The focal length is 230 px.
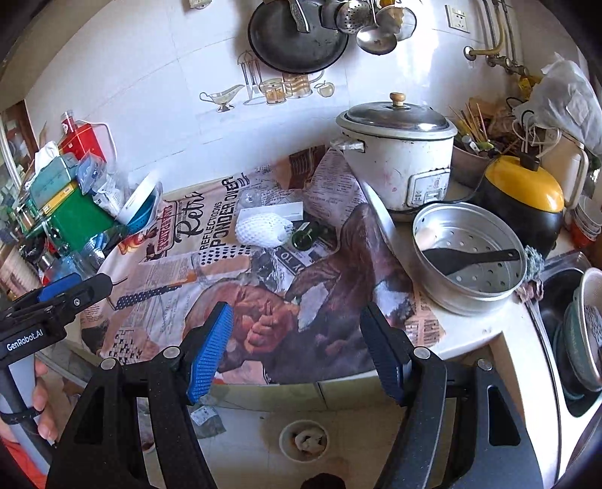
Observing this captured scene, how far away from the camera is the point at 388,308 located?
311 mm

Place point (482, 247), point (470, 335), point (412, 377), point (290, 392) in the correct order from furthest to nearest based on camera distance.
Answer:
point (290, 392) → point (482, 247) → point (470, 335) → point (412, 377)

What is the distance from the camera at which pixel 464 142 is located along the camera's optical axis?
424 millimetres

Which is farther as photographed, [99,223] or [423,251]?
[99,223]

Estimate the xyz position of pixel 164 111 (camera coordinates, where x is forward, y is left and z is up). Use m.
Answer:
(0.519, 0.386, 0.407)

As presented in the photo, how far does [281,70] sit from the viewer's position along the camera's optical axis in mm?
448

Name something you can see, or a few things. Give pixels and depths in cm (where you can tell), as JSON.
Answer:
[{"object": "yellow-lidded cooker", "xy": [522, 195]}, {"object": "flat white box", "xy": [289, 209], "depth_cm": 51.8}, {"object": "metal steamer pot", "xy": [456, 301], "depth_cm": 26.8}, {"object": "white foam fruit net", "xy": [262, 229]}, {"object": "white rice cooker", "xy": [399, 150], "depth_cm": 33.0}, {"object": "small trash bin", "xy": [303, 439], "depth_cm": 67.9}]

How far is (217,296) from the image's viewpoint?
39.6cm

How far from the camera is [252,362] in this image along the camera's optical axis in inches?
11.75

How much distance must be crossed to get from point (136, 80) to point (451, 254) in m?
0.907

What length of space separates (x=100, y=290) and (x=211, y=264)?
348mm

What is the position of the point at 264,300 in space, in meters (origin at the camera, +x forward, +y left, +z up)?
(0.376, 0.049, -0.086)

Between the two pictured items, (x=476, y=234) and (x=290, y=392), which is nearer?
(x=476, y=234)

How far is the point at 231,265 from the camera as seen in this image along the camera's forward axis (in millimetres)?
449

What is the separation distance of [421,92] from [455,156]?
8.29 inches

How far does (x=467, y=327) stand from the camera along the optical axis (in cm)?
26.0

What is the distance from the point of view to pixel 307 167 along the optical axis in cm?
64.9

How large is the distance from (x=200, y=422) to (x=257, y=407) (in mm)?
329
